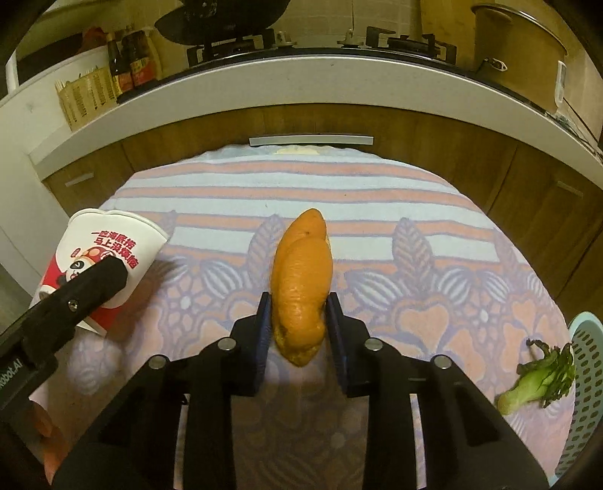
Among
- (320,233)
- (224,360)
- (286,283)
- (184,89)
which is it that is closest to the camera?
(224,360)

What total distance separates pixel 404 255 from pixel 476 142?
0.22 m

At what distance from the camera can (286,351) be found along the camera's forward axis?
10.8cm

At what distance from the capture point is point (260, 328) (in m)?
0.09

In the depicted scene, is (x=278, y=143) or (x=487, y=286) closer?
(x=487, y=286)

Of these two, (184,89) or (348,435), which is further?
(184,89)

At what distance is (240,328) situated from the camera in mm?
92

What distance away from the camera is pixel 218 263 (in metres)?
0.16

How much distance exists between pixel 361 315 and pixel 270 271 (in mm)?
64

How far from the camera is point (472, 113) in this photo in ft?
0.58

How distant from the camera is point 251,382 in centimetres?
6.5

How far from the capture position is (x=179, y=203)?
200 mm

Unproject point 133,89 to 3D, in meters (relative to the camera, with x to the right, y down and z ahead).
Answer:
(-0.551, -0.516, 0.484)

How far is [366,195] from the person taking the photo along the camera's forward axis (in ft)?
0.61

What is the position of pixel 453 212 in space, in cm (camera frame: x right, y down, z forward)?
(13.2, -2.8, 16.8)

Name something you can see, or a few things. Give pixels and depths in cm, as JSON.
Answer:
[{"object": "orange peel", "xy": [303, 286], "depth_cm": 10.7}]

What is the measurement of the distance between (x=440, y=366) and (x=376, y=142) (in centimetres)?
24.8

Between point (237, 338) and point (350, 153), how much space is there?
0.708 ft
